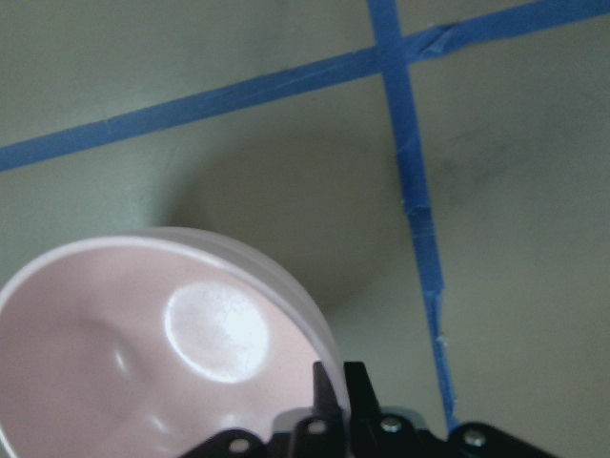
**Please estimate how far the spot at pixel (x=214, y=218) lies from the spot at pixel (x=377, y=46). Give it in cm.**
9.9 centimetres

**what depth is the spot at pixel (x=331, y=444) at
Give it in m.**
0.106 metres

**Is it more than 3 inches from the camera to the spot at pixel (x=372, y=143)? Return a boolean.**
true

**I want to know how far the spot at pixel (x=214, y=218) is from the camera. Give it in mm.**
199 millimetres

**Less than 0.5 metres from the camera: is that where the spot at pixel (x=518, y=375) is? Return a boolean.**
true

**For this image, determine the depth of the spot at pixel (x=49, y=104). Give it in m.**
0.188 metres

